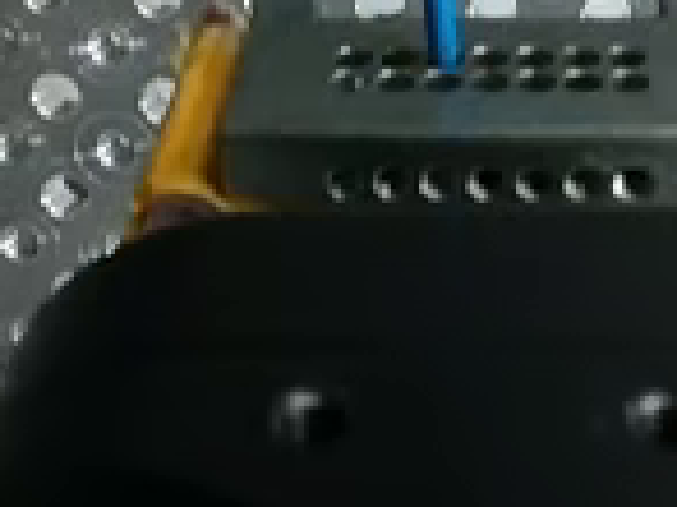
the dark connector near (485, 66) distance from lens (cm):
11.7
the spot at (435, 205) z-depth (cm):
11.4
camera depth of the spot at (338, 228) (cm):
8.3
